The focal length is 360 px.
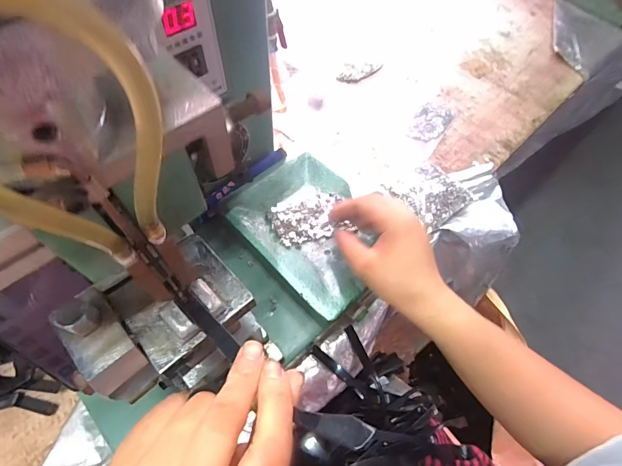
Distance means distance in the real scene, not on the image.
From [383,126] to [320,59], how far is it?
0.713 feet

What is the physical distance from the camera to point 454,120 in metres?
0.721

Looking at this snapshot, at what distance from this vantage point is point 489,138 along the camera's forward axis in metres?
0.733

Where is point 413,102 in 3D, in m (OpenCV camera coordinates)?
(0.207, -0.264, 0.719)

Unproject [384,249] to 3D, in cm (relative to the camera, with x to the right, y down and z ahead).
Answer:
(6.9, 1.6, 33.3)

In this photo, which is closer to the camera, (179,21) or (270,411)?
(270,411)

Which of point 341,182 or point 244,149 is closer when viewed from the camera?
point 244,149

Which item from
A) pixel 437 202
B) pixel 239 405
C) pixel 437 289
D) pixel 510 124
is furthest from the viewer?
pixel 510 124

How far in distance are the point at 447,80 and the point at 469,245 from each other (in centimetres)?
46.6

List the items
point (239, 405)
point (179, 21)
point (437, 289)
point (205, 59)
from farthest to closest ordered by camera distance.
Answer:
point (437, 289), point (205, 59), point (179, 21), point (239, 405)

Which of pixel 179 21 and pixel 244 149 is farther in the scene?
pixel 244 149

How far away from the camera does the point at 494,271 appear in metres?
0.618

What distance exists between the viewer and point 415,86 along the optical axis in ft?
2.519

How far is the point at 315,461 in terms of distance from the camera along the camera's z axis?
1.425ft

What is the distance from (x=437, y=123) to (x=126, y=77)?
0.682m

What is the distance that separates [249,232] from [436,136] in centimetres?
44.1

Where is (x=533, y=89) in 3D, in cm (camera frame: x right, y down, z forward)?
(56.2, -36.4, 89.6)

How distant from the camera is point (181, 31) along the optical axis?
0.262 metres

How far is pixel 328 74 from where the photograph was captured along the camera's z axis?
725mm

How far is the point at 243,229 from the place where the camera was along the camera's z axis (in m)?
0.418

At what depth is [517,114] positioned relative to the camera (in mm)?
824

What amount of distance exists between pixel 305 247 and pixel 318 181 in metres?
0.103

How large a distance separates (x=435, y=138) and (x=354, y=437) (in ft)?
2.009
